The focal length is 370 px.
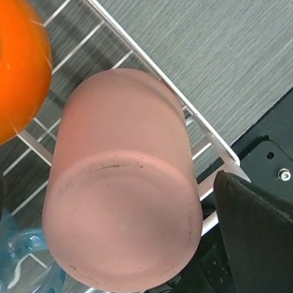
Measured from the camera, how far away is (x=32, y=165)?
30.6 cm

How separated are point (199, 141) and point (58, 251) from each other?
19.8 centimetres

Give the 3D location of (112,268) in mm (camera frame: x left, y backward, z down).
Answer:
(13, -138, 45)

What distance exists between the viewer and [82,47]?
281 millimetres

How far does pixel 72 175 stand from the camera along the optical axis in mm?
128

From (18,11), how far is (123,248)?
138mm

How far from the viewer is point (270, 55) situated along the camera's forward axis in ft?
0.969

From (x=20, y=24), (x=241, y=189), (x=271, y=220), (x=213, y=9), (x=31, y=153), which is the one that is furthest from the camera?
(x=31, y=153)

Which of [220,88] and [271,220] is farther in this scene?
[220,88]

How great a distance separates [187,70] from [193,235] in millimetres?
183

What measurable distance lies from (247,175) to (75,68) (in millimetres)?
171

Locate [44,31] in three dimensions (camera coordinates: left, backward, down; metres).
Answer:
(0.064, -0.221, -0.072)

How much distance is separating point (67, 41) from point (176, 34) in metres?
0.084

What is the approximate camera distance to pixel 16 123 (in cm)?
21.0

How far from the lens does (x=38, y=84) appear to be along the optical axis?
0.688ft

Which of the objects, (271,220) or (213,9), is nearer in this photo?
(271,220)

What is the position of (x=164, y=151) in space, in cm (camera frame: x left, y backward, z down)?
(-0.7, -13.8, 0.2)

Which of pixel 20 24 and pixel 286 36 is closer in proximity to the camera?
pixel 20 24

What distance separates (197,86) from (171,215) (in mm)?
184

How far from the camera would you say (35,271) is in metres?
0.322

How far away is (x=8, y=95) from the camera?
190mm

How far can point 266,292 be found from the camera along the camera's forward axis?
0.343 feet

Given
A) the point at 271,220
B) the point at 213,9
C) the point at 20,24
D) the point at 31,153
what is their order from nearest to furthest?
the point at 271,220
the point at 20,24
the point at 213,9
the point at 31,153
